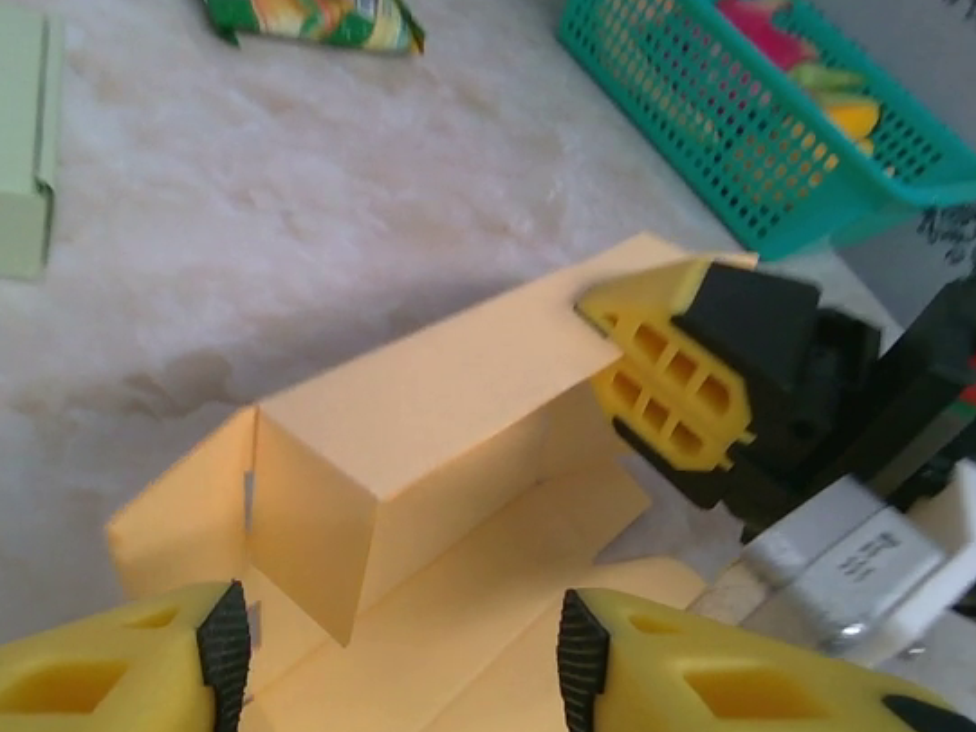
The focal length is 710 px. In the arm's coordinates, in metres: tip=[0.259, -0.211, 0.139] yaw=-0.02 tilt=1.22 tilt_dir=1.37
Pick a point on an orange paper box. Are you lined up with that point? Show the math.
Orange paper box: at (412, 446)
Going straight down, the gripper lands: below the image
Gap right in the image ≈ 0.018 m
Gap up in the image ≈ 0.052 m
Image right, in the arm's axes = (cos(yaw), sin(yaw)) = (cos(-0.02), sin(-0.02)) = (1.000, -0.020)
Image up, in the arm's axes = (-sin(yaw), cos(yaw)) = (0.020, 1.000)
Move = gap right × image right + gap up × image up = 0.018 × (1.000, -0.020) + 0.052 × (0.020, 1.000) = (0.019, 0.052) m
Goal = tip + move = (0.259, -0.211) + (0.019, 0.052) = (0.278, -0.159) m
Distance to move = √(0.019² + 0.052²) = 0.055 m
Lined up (within 0.02 m)? 0.055 ≥ 0.02, so no
